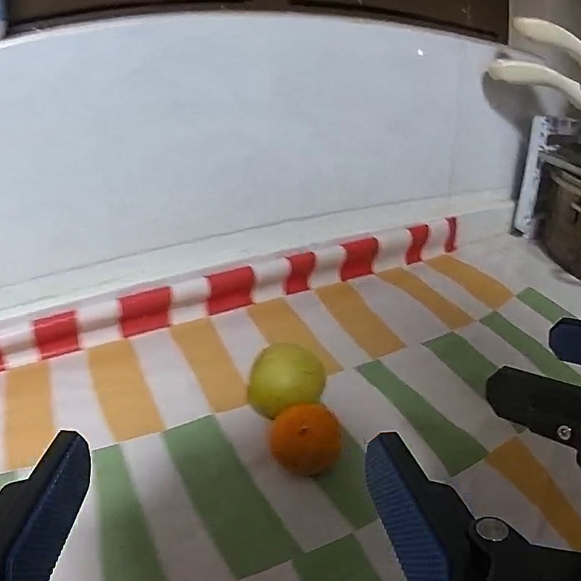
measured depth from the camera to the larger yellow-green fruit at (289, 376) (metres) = 0.269
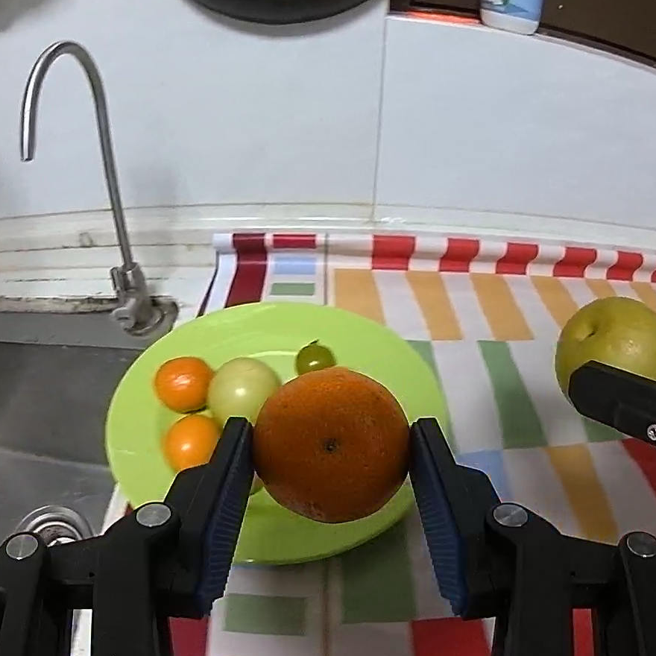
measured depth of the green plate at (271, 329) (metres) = 0.357
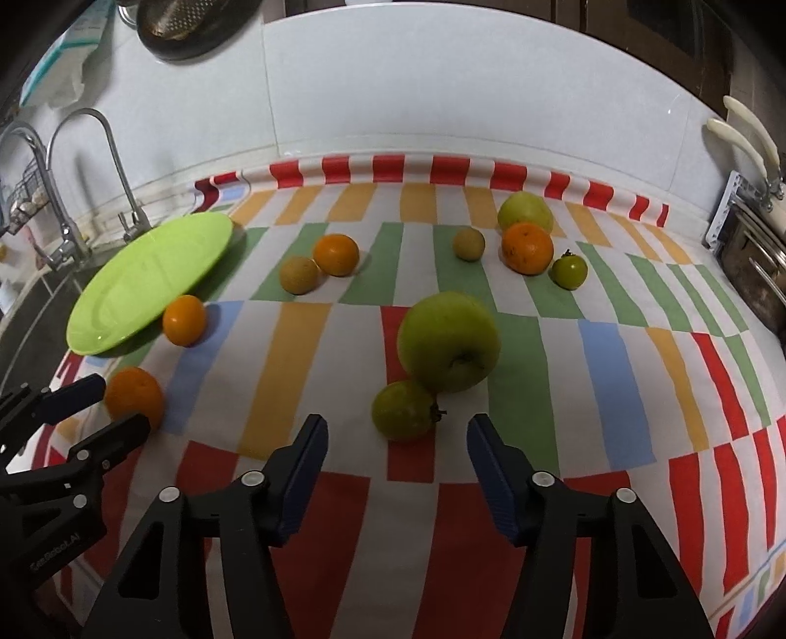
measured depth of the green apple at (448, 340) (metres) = 0.126
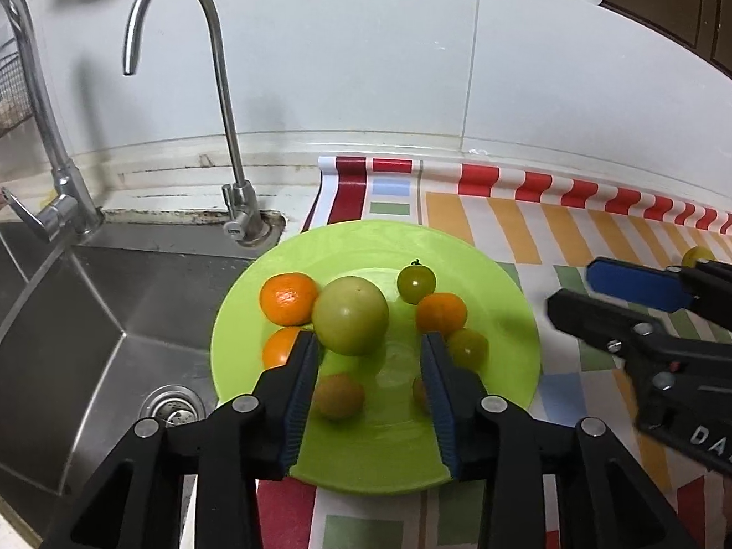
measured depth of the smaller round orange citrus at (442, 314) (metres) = 0.207
